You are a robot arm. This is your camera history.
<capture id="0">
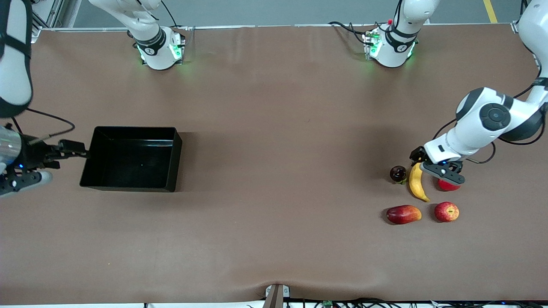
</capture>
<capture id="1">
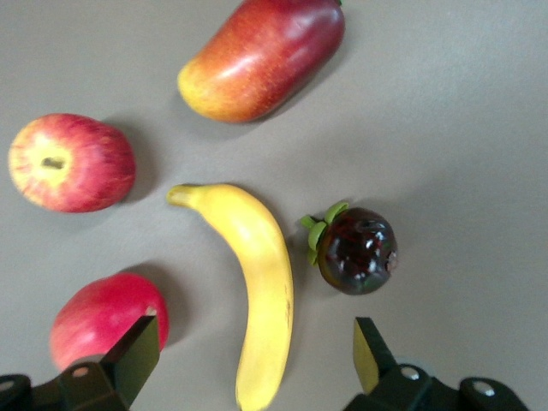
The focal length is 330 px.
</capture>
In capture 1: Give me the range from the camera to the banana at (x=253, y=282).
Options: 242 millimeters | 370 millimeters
242 millimeters
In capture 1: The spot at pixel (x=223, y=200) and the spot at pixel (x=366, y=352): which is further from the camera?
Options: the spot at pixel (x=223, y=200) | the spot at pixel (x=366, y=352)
the spot at pixel (x=223, y=200)
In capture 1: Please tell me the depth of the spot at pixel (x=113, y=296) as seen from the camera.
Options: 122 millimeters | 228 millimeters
228 millimeters
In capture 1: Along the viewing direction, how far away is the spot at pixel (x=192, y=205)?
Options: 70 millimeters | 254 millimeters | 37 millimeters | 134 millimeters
254 millimeters
